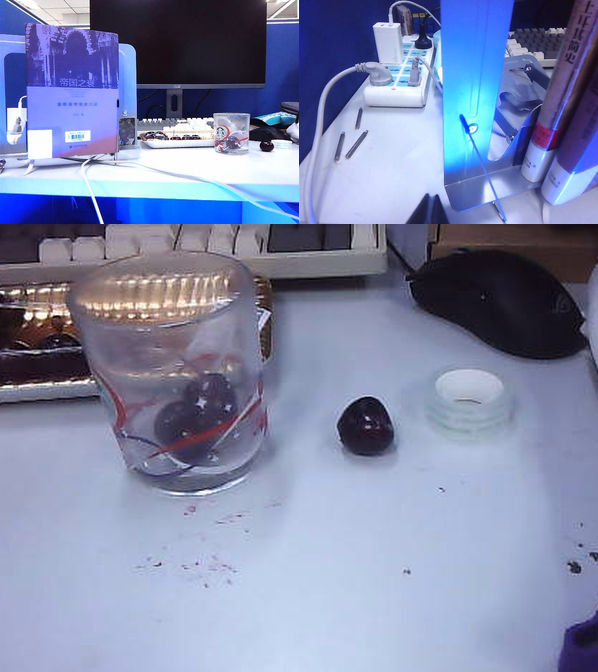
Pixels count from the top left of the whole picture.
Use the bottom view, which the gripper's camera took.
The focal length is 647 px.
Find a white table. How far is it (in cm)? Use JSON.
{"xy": [347, 652], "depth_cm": 24.4}
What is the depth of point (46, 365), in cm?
36.6
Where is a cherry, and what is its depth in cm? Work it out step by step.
Pixel: (364, 425)
Edges: (352, 403), (378, 455)
Apparent size = sqrt((378 - 352)^2 + (455 - 403)^2) = 58 px
True size ≈ 3.0 cm
Distance from the camera = focal length * true size / apparent size = 647 * 3.0 / 58 = 33.5 cm
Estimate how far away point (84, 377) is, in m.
0.357
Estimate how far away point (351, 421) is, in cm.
32.4
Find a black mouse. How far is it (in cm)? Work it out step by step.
Pixel: (500, 301)
Edges: (480, 339), (526, 256)
Apparent size = sqrt((526 - 480)^2 + (339 - 256)^2) = 95 px
True size ≈ 5.8 cm
Distance from the camera = focal length * true size / apparent size = 647 * 5.8 / 95 = 39.5 cm
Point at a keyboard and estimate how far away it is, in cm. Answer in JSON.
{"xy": [134, 224], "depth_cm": 47.3}
